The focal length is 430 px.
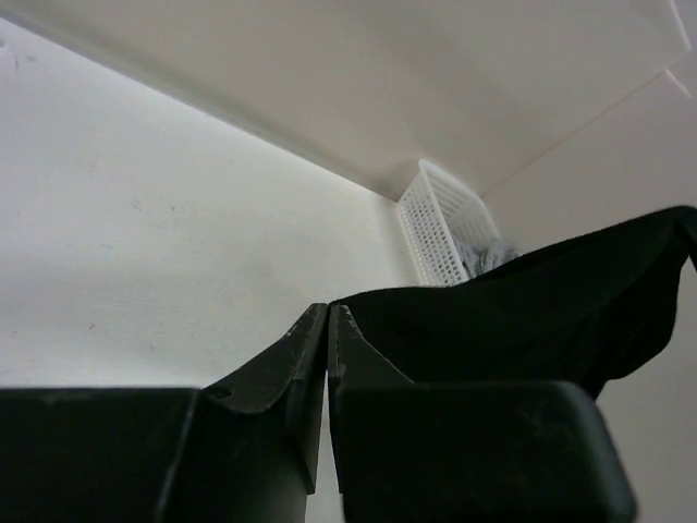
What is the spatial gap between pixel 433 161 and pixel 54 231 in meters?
0.680

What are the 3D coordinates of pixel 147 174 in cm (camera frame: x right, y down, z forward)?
(-22.6, -10.9, 49.4)

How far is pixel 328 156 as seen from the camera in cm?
78.7

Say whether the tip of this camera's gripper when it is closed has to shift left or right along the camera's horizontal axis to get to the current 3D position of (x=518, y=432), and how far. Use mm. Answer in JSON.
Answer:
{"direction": "right", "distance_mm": 18}

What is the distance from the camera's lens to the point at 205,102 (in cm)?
63.2

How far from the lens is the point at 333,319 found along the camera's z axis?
124 mm

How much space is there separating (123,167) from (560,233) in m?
0.780

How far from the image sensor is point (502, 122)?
2.621 ft

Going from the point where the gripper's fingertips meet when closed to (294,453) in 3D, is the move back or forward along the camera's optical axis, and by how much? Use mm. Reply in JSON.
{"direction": "back", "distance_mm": 77}

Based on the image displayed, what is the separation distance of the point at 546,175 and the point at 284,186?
57.3 centimetres

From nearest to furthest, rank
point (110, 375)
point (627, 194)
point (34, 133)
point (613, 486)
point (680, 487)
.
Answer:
point (613, 486) < point (110, 375) < point (34, 133) < point (680, 487) < point (627, 194)

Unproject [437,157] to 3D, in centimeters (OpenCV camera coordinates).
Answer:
(19.5, -22.2, 85.4)

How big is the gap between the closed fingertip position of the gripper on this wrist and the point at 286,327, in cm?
38.3

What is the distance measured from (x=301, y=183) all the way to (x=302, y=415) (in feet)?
2.096

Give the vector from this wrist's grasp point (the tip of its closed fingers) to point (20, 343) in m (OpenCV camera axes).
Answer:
(-0.246, 0.043, 0.179)

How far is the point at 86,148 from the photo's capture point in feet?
1.494

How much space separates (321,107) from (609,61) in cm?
49.6

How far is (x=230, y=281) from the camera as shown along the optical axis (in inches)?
19.65

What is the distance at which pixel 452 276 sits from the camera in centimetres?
72.1

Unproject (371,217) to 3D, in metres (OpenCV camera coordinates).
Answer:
(0.059, -0.095, 0.799)

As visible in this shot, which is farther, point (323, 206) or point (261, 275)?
point (323, 206)

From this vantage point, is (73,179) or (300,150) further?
(300,150)

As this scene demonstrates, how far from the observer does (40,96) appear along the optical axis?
449 mm

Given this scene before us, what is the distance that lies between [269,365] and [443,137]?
0.794 meters

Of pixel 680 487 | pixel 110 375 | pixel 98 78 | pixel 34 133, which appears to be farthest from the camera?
pixel 680 487

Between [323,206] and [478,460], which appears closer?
[478,460]

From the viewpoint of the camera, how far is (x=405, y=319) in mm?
231
